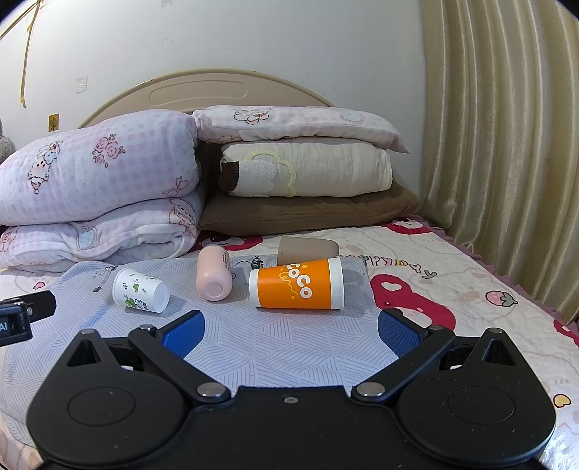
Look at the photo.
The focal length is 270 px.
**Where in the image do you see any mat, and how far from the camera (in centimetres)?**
(290,347), 33.8 cm

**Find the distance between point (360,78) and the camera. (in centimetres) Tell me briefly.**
Approximately 105.6 cm.

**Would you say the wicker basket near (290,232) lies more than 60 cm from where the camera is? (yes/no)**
I can't see the wicker basket here.

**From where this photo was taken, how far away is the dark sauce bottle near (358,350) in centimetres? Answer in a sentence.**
I don't see the dark sauce bottle anywhere in the frame.

